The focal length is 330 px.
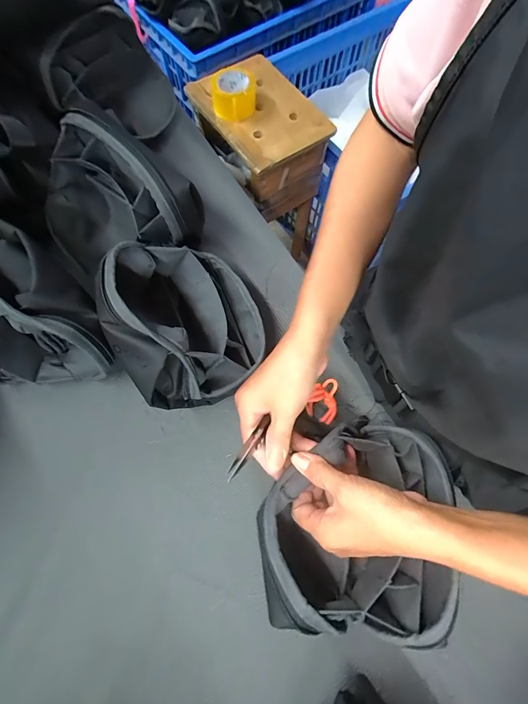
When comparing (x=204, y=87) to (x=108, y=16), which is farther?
(x=204, y=87)

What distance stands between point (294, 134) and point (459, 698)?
100.4 centimetres

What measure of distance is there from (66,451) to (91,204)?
29.3 centimetres

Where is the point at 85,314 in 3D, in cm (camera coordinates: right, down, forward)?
(-15.4, -3.3, 28.8)

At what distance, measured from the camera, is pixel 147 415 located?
1.209 ft

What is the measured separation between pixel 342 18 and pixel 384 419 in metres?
1.468

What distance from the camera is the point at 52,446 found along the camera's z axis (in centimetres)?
35.4

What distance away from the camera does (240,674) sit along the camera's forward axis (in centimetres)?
30.3

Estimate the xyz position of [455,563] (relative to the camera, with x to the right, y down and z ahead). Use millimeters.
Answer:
(123, 136, 215)

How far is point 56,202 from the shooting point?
1.284 feet

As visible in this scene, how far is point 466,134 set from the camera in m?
0.169

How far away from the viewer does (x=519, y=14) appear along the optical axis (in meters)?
0.138

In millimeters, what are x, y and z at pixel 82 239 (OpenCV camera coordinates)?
(-226, -140, 416)

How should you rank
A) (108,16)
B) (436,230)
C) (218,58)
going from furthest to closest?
(218,58) → (108,16) → (436,230)

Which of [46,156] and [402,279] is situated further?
[46,156]

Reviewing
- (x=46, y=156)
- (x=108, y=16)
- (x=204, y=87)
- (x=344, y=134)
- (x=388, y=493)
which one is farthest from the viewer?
(x=344, y=134)

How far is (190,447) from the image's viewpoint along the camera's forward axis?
0.366 m

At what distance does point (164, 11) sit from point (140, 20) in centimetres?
14.3

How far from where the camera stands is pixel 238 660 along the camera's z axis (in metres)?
0.305

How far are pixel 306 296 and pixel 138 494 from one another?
0.267m

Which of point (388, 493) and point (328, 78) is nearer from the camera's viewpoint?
point (388, 493)

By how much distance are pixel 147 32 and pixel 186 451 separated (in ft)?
5.169

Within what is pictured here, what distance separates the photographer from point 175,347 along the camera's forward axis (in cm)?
27.9
